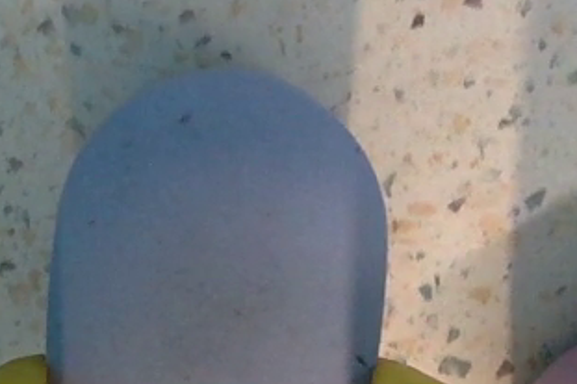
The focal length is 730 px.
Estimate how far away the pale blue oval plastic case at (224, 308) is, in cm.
8.6
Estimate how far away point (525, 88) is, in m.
0.106
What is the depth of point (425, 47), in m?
0.106
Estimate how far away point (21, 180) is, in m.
0.110
